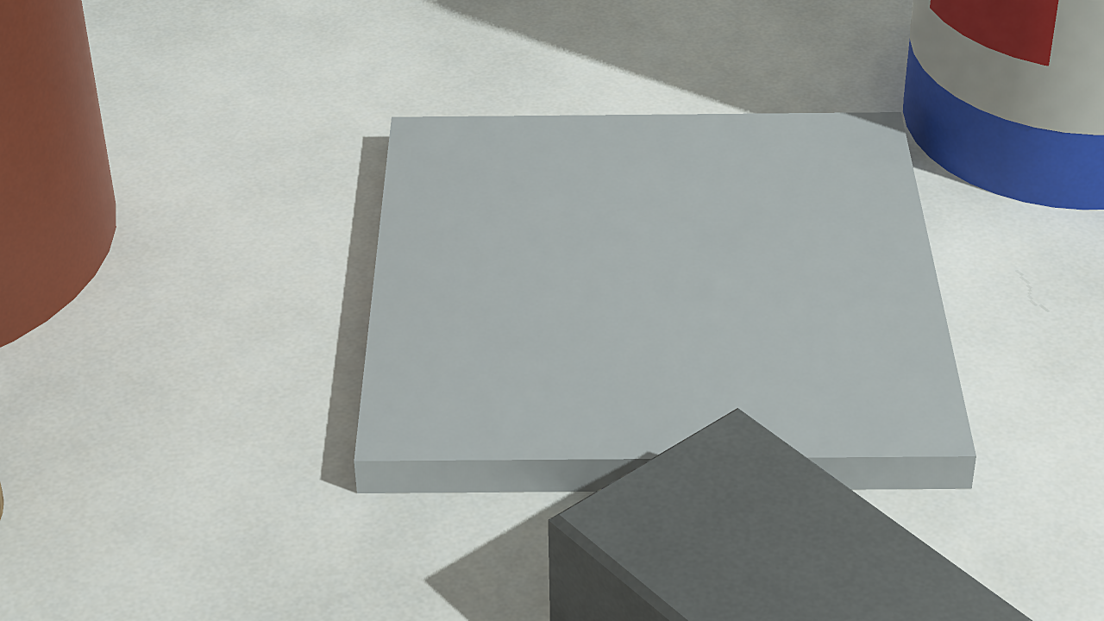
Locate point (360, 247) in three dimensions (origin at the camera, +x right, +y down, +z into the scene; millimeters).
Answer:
(-31, -10, 359)

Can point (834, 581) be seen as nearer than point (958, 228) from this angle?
Yes

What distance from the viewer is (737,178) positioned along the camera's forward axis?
1.187ft

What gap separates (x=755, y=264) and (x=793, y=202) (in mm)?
18

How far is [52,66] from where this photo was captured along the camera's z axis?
0.328 m

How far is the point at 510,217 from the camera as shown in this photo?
35.4cm

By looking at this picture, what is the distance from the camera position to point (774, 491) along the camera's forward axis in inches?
11.10

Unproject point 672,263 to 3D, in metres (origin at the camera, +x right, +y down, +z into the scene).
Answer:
(0.019, -0.007, 0.344)

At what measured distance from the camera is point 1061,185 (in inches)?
14.25

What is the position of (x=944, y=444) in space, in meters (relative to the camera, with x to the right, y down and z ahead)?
(0.055, 0.019, 0.310)

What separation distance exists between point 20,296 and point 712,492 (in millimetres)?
120

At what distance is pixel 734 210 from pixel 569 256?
0.096ft

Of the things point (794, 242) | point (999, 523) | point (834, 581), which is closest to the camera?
point (834, 581)

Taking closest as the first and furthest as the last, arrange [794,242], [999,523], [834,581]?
[834,581], [999,523], [794,242]

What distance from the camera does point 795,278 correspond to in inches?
13.41

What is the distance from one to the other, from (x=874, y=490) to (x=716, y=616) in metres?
0.055

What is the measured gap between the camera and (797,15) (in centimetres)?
41.4

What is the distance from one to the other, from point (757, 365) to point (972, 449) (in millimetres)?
35

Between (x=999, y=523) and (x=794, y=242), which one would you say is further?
(x=794, y=242)

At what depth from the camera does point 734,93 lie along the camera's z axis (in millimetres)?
393

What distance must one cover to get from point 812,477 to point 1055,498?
46 millimetres

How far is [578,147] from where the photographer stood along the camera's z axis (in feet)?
1.212
